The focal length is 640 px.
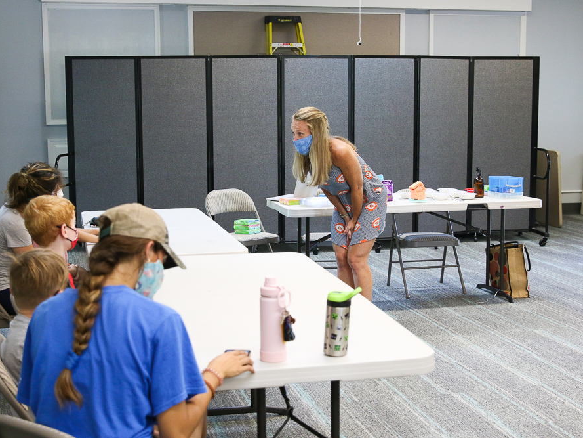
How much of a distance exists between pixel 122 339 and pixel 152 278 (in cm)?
23

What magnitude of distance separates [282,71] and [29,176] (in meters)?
3.88

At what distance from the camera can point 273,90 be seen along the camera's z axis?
630cm

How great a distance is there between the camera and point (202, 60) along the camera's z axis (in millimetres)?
6194

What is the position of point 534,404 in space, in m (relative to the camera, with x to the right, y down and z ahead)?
(1.08, 0.82, 2.85)

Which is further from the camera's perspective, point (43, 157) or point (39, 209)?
point (43, 157)

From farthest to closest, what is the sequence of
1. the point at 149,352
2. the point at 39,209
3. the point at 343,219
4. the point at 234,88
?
the point at 234,88
the point at 343,219
the point at 39,209
the point at 149,352

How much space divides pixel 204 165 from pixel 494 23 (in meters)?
3.92

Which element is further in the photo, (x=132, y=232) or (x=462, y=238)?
(x=462, y=238)

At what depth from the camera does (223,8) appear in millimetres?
6947

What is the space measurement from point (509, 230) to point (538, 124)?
137 centimetres

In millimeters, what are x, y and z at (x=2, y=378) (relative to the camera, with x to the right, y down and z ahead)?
(-642, 354, 1425)

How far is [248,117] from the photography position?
632 cm

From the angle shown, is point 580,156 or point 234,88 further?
point 580,156

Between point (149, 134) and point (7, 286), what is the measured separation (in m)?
3.49

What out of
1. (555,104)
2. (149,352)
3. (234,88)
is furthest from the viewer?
(555,104)

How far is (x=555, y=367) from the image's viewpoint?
3291mm

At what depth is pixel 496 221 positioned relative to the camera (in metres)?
7.02

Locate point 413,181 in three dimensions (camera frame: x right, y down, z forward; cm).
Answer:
(125, -38, 659)

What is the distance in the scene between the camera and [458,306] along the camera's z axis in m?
4.38

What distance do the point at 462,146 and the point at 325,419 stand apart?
179 inches

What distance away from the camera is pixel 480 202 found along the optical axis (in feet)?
14.5

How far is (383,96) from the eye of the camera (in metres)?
6.45
